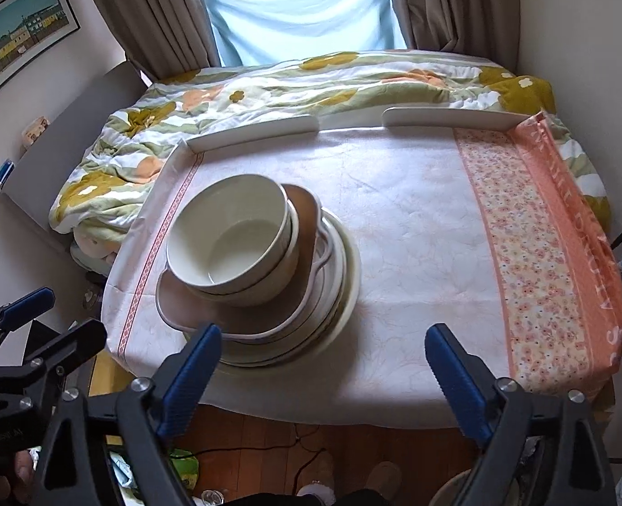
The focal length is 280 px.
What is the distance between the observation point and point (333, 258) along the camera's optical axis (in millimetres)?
241

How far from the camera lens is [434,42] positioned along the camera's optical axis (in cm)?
99.0

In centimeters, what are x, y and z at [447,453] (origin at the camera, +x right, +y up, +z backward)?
(42.6, -64.0, -63.0)

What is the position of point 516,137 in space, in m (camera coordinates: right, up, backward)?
(0.330, 0.188, -0.327)

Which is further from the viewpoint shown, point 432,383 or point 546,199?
point 546,199

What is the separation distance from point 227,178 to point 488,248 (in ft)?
0.916

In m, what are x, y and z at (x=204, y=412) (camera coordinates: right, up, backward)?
(-0.423, -0.619, -0.897)

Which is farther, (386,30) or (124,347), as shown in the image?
(386,30)

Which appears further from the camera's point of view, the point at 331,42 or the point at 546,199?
the point at 331,42

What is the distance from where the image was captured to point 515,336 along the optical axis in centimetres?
20.3

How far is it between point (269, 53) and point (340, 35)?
417 mm

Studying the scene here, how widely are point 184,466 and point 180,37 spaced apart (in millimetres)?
2015

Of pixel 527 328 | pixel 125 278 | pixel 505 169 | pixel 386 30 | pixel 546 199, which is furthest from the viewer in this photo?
pixel 386 30

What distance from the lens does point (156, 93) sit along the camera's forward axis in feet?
3.724

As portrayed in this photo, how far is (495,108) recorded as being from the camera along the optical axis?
60.8 centimetres

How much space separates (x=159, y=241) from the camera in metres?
0.383

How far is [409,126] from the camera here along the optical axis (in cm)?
38.7

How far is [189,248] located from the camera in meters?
0.240

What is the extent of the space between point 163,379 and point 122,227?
75.1 cm

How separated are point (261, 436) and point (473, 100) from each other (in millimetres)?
1335

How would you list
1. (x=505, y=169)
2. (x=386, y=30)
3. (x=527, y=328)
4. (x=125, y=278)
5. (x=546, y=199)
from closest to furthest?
(x=527, y=328) < (x=546, y=199) < (x=505, y=169) < (x=125, y=278) < (x=386, y=30)

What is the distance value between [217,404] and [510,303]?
1.080 ft

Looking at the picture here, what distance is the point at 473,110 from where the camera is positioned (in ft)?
1.112
